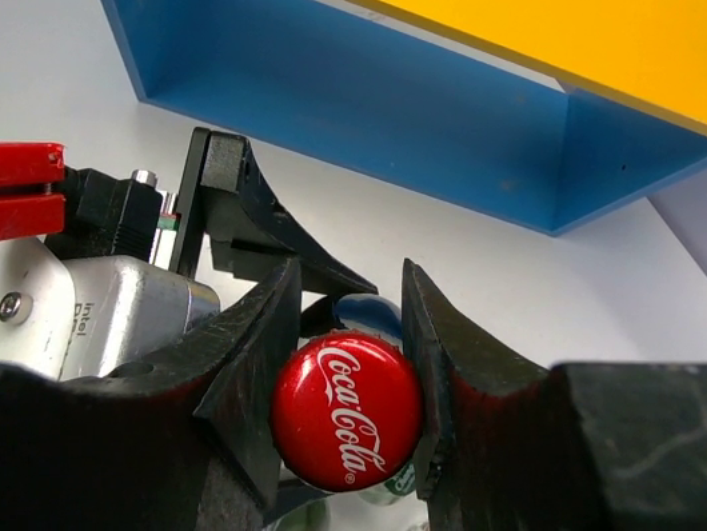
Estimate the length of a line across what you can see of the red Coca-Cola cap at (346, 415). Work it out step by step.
True size ≈ 2.7 cm
Endpoints: (346, 330), (346, 491)
Size in the image = 491 - 330 = 161 px
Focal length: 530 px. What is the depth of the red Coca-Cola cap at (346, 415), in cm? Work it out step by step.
Depth = focal length * true size / size in the image = 530 * 2.7 / 161 = 8.9 cm
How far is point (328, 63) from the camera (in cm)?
63.2
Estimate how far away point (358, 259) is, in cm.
57.3
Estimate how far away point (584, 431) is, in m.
0.03
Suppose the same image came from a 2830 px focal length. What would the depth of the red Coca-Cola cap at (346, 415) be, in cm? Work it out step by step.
Depth = focal length * true size / size in the image = 2830 * 2.7 / 161 = 47.5 cm
